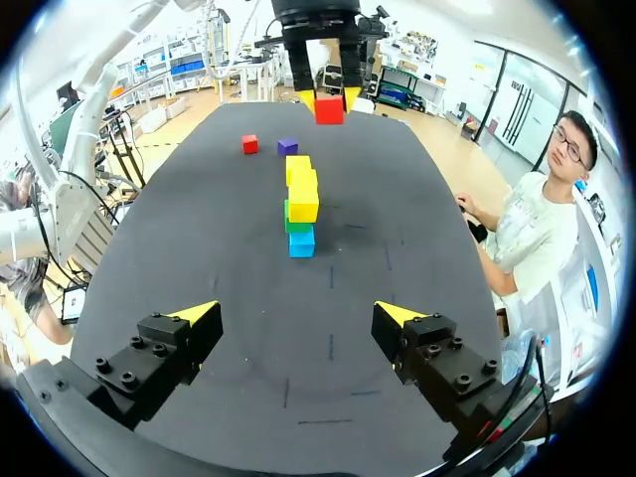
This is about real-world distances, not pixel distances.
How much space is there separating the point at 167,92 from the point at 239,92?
1.724m

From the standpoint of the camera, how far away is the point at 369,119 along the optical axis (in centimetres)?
58.5

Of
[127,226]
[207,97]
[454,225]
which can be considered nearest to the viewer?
[127,226]

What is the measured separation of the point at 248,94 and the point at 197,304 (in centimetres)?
289.9

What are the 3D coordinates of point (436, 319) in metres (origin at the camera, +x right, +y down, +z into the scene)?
(0.054, 0.036, 0.069)

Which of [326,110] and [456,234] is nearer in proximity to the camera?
[326,110]

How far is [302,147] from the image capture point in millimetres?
442

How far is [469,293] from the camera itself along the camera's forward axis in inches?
9.67

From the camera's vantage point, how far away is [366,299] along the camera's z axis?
0.797 feet

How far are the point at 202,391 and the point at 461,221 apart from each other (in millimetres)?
505

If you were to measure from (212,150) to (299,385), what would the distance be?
47.5 centimetres

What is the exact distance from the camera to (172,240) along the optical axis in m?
0.275

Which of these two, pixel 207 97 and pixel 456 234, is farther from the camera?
pixel 207 97

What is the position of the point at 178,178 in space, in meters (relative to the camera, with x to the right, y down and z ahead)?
(-0.259, -0.109, 0.363)

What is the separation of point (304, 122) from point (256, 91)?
2.622 m

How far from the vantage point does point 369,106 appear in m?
1.754

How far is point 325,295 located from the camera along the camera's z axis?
0.802ft

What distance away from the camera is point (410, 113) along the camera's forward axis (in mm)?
2724

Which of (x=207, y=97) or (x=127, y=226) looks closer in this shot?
(x=127, y=226)

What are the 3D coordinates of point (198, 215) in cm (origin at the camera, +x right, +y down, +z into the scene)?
(-17.3, -2.7, 30.7)

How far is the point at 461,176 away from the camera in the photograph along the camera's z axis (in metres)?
1.749

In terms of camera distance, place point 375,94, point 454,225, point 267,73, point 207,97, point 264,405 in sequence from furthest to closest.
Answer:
point 207,97 → point 375,94 → point 267,73 → point 454,225 → point 264,405

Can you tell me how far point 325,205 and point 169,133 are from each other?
2572 mm
